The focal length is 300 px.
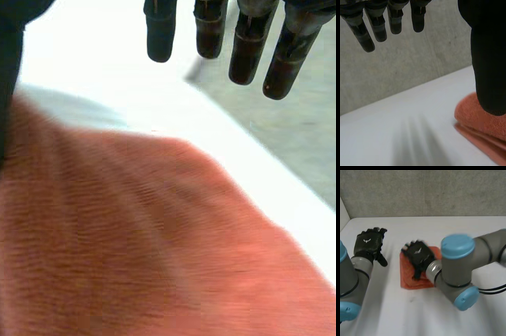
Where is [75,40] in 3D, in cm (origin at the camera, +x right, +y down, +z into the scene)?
(-18.9, -26.2, 60.7)

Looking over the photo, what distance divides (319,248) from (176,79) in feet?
1.791

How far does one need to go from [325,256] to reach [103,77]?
42.2 centimetres

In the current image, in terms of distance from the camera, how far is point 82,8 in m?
0.601

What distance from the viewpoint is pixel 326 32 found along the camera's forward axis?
0.628 meters

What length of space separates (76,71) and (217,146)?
0.260 metres

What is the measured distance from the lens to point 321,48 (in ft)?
2.077

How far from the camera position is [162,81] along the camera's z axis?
2.291ft

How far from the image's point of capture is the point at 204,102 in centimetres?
74.7

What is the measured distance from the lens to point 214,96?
0.814 metres

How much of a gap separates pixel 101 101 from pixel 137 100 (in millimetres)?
91

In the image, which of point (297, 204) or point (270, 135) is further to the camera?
point (270, 135)

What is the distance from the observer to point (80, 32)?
0.627 m

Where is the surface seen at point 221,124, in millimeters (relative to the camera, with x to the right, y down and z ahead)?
(115, -93, 662)

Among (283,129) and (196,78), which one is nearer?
(283,129)

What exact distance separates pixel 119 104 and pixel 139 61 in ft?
1.109

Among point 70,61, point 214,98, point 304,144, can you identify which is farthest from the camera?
point 214,98

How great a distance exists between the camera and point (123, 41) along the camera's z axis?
0.689m

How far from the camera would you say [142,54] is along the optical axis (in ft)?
2.409

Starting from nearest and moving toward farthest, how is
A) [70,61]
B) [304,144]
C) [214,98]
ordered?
[70,61], [304,144], [214,98]

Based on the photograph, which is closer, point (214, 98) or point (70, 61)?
point (70, 61)

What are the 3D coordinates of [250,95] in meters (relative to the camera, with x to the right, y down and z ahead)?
(0.197, -0.174, 0.740)

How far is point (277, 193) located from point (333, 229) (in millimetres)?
110
